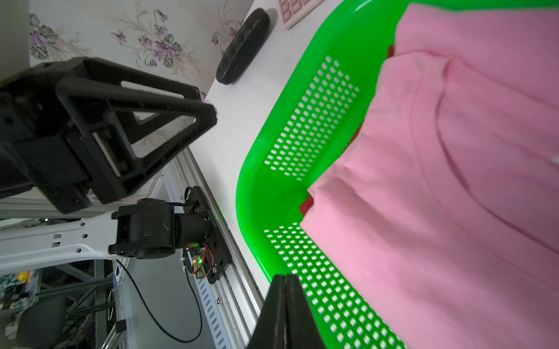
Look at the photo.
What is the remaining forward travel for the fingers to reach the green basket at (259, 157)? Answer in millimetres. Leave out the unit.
140
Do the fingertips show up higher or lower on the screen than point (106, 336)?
higher
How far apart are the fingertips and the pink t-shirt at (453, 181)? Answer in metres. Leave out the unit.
0.136
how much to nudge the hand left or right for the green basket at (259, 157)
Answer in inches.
left 1.0
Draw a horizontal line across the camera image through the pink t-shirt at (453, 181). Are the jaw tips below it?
yes
